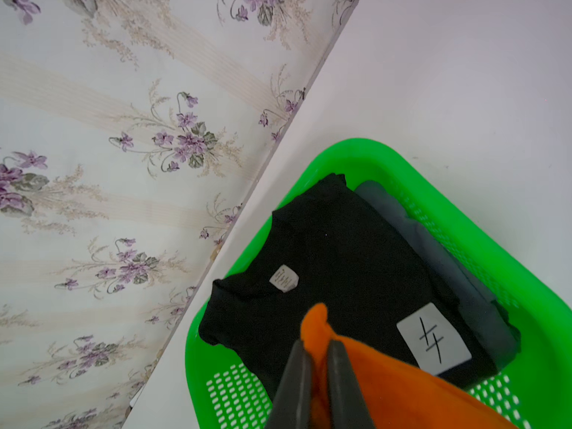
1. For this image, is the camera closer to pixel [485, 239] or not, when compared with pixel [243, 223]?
yes
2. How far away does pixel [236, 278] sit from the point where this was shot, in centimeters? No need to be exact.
31 centimeters
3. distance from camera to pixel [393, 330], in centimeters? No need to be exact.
24 centimeters
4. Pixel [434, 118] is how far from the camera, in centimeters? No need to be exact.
27 centimeters
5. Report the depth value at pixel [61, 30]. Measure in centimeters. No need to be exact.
26 centimeters
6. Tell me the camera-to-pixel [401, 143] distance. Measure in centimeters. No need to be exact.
29 centimeters
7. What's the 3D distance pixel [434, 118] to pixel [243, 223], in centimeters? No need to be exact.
34 centimeters
